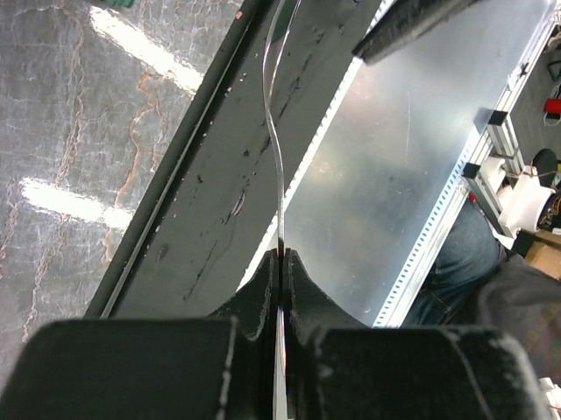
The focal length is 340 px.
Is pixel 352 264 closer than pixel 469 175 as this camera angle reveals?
Yes

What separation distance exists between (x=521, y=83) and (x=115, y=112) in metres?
0.767

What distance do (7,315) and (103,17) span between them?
217 millimetres

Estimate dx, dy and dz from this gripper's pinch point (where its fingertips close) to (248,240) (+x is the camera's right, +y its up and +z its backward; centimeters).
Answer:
(-3.7, -1.2, -21.2)

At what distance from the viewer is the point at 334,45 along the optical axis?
13.63 inches

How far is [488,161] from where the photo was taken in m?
0.709

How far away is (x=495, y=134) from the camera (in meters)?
0.651

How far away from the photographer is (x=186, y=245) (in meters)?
0.316

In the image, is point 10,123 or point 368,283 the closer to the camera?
point 10,123

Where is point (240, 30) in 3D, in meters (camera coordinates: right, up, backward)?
(-0.037, 0.151, -0.283)

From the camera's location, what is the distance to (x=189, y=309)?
0.341 meters

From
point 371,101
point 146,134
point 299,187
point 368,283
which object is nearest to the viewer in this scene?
point 146,134

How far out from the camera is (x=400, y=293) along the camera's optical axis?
65.1 centimetres

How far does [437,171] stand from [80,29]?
21.29 inches

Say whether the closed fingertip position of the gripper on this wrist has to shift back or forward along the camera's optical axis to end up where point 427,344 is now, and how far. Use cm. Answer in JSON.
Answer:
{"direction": "back", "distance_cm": 11.7}

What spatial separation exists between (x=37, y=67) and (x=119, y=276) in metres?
0.165

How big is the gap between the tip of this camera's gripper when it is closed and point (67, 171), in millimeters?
179

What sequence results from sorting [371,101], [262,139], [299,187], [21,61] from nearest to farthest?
[21,61], [262,139], [299,187], [371,101]

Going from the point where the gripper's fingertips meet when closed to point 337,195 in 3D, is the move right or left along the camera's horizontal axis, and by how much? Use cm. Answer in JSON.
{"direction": "right", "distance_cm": 6.8}

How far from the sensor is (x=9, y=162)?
214 mm

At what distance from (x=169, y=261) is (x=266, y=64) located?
0.198 meters

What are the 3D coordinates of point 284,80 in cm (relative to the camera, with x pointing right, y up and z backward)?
(-0.1, 12.4, -32.4)

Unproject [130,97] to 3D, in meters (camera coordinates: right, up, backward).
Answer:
(-0.112, 0.082, -0.246)

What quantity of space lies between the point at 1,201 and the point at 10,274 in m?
0.053

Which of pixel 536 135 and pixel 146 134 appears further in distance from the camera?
pixel 536 135

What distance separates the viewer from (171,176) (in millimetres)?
287

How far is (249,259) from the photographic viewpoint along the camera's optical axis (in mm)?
371
